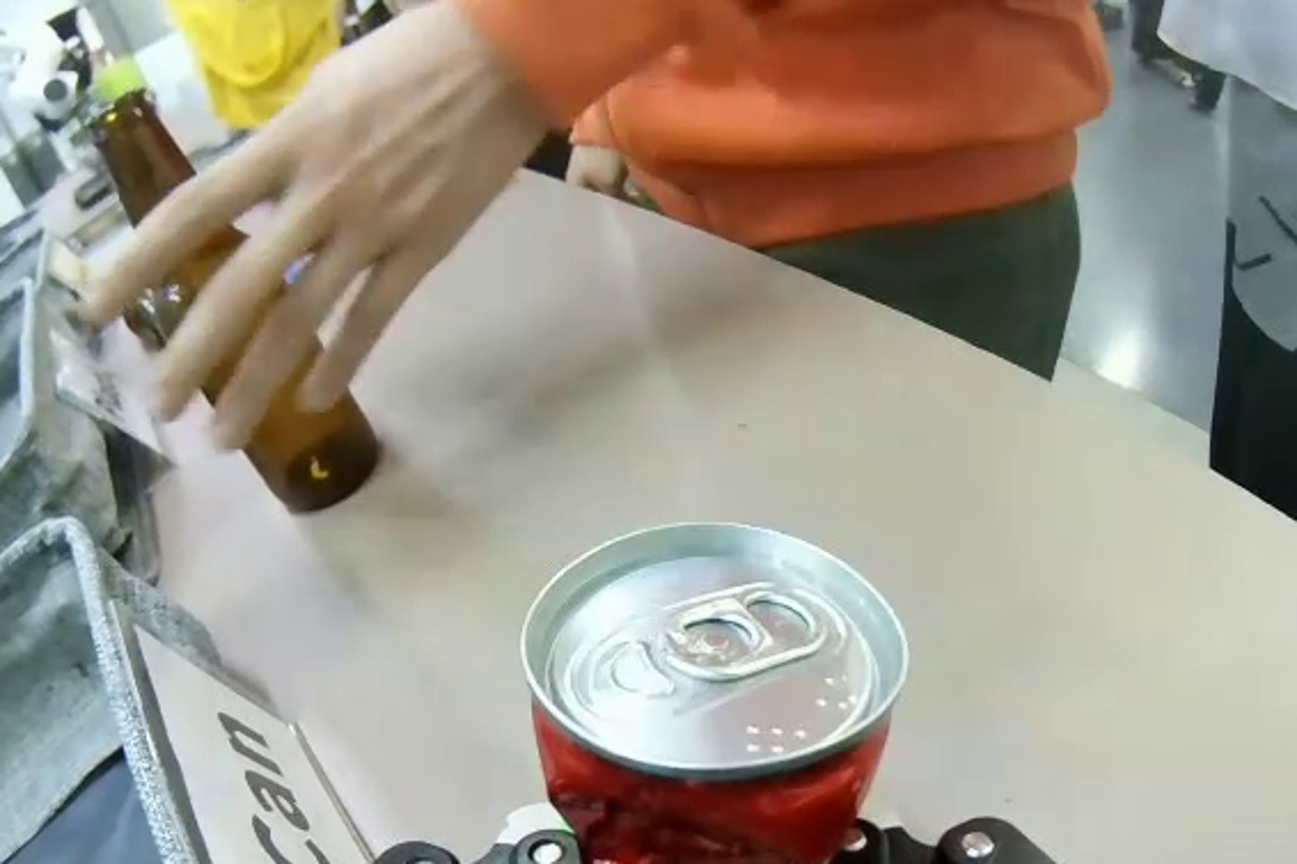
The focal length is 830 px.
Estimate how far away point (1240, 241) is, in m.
0.887
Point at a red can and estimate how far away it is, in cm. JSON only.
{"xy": [716, 670], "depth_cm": 11.5}
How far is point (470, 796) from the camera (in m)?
0.239
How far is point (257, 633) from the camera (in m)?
0.303
